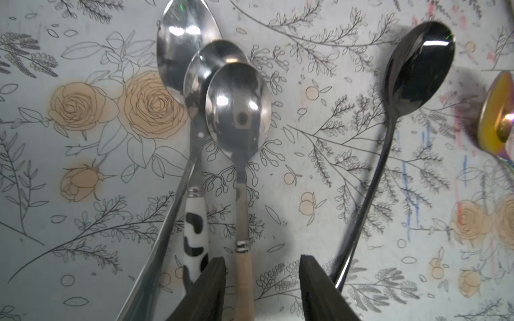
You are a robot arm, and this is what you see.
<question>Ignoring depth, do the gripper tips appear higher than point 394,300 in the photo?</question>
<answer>Yes.</answer>
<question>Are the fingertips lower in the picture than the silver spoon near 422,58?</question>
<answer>Yes.</answer>
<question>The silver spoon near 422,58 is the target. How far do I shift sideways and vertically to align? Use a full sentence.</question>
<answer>Lining up the fingers on the silver spoon near 422,58 means moving them 9.8 cm to the right and 9.1 cm up.</answer>
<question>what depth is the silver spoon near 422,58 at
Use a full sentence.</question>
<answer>The depth of the silver spoon near 422,58 is 10.9 cm.</answer>
